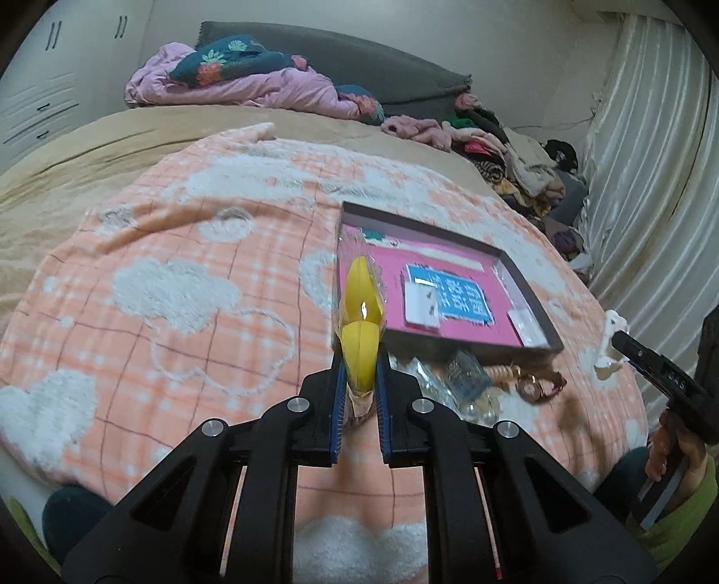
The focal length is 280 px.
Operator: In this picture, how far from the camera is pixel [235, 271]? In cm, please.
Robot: 27.4
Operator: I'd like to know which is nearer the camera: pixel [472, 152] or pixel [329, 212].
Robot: pixel [329, 212]
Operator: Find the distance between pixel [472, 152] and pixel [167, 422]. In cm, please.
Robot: 189.3
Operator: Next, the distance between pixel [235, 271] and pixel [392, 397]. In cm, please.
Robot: 24.4
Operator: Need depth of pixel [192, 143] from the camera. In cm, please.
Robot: 54.8
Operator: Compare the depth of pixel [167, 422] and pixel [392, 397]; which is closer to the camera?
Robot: pixel [392, 397]
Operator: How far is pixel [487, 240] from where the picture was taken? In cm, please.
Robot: 56.9
